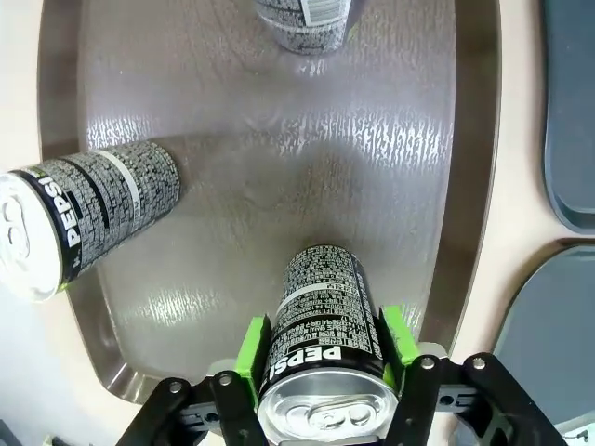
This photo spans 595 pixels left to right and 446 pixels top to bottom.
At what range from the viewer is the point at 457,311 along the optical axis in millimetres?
206

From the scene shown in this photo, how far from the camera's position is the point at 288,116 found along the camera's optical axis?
184mm

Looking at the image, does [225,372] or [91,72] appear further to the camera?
[91,72]

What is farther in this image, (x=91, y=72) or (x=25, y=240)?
(x=91, y=72)

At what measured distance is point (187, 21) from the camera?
0.16 m

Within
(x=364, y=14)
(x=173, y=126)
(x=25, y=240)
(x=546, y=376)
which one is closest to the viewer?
(x=25, y=240)

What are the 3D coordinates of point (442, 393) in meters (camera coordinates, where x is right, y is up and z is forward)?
(0.043, -0.047, 0.090)

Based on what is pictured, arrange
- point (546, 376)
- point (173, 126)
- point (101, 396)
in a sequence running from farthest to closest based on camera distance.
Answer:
point (101, 396)
point (546, 376)
point (173, 126)

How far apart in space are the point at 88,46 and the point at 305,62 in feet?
0.49

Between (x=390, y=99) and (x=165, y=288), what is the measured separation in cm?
19.9

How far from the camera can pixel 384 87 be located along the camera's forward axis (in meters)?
0.17

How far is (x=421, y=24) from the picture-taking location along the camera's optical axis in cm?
15.9

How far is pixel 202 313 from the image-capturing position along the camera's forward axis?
23.9 centimetres

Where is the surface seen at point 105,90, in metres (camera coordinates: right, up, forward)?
(-0.131, 0.098, 0.179)

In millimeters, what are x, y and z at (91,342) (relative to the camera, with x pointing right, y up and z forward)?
(-181, -87, 237)

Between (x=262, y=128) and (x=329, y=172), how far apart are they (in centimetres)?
4.7

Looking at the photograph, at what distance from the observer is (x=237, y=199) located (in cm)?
20.4

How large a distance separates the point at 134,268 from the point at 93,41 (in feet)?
0.55

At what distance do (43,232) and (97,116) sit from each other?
13.4cm

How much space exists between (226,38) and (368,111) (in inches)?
3.69

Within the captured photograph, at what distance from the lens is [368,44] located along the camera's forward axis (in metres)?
0.17

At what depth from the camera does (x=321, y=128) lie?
18.6 centimetres

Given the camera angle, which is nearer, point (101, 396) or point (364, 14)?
point (364, 14)
